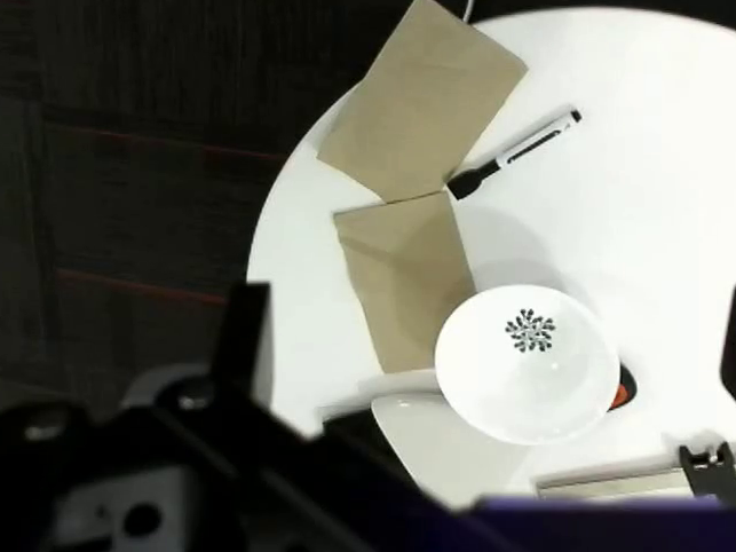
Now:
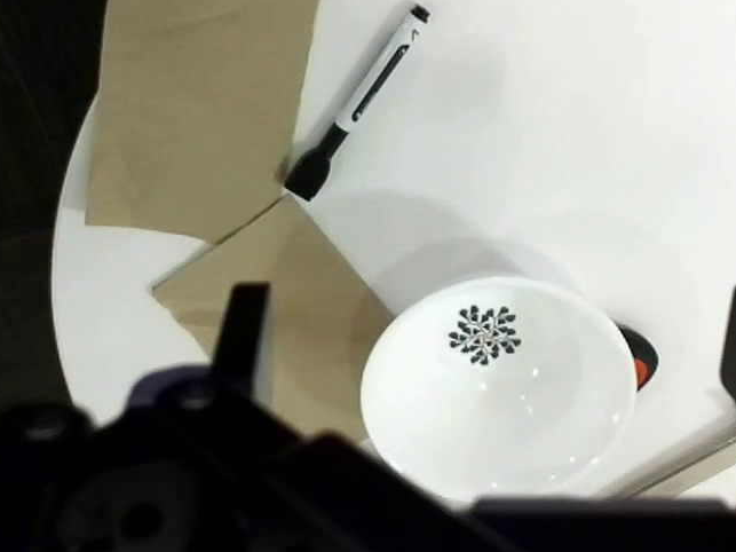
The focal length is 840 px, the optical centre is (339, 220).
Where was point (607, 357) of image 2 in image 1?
[604, 371]
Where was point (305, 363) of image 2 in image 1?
[409, 302]
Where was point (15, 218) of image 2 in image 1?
[187, 126]
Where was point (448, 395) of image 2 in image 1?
[492, 362]
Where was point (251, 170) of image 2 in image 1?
[430, 166]
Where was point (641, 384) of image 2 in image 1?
[614, 407]
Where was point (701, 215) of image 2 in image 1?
[701, 312]
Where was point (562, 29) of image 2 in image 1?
[659, 158]
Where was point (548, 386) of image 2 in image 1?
[557, 380]
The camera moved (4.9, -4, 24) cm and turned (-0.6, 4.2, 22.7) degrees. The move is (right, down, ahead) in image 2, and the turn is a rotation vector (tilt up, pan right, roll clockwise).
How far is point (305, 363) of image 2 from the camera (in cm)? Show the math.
Match in image 1: (409, 302)
Lens distortion: small
With the camera's turn undone = (409, 302) rotated by (0.6, -4.2, -22.7) degrees = (373, 272)
Parallax in y = 272 − 363 = -91 px
Pixels from centre = 272 − 220 = 52 px
Depth = (focal length × move down − pixels from centre × move ahead) / parallax = (840 × (-4) − 52 × 24) / (-91) = (-3360 − 1248) / (-91) = -4608 / (-91) = 50.6 cm
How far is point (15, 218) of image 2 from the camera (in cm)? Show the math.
Match in image 1: (187, 126)
Lens distortion: small
With the camera's turn undone = (187, 126) rotated by (0.6, -4.2, -22.7) degrees = (97, 195)
Parallax in x = 97 − 15 = 82 px
Pixels from centre = 97 − 339 = -242 px
Depth = (focal length × move right − pixels from centre × move ahead) / parallax = (840 × 4.9 − (-242) × 24) / 82 = (4116 − (-5808)) / 82 = 9924 / 82 = 121.0 cm
